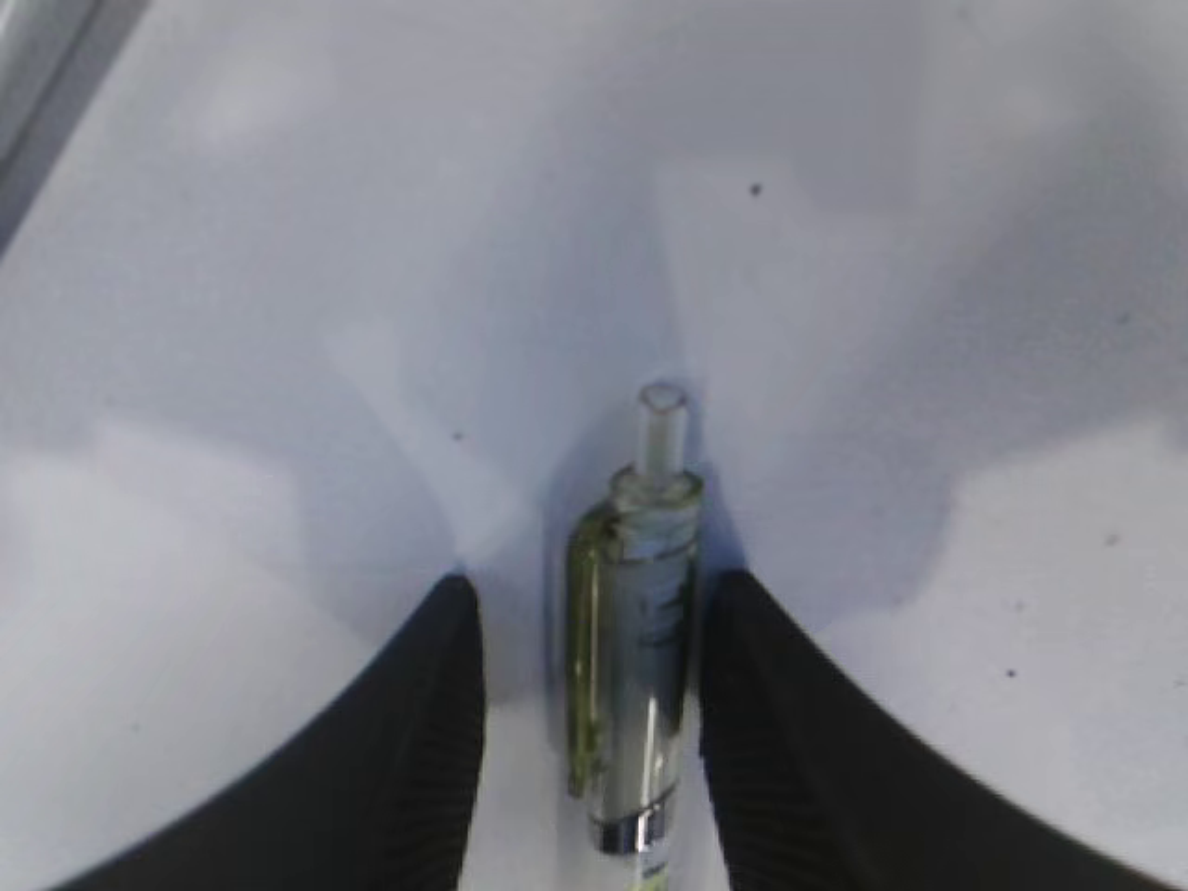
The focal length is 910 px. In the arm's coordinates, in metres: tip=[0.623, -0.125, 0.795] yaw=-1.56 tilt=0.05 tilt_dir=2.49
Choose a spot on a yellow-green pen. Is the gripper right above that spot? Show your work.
Yellow-green pen: at (633, 630)
Going straight down, the gripper lands at: (588, 601)
Gap right in the image ≈ 0.005 m
Gap up in the image ≈ 0.005 m (measured in the arm's xy plane; from this camera angle, the point appears below the landing spot)
Image right, in the arm's axes = (cos(yaw), sin(yaw)) = (cos(-1.56), sin(-1.56)) = (0.011, -1.000)
Image up, in the arm's axes = (-sin(yaw), cos(yaw)) = (1.000, 0.011)
Move = gap right × image right + gap up × image up = 0.005 × (0.011, -1.000) + 0.005 × (1.000, 0.011) = (0.005, -0.005) m
Goal = tip + move = (0.623, -0.125) + (0.005, -0.005) = (0.628, -0.130) m
Length of the move = √(0.005² + (-0.005)²) = 0.007 m
Lined up (within 0.02 m)? 0.007 < 0.02, so yes
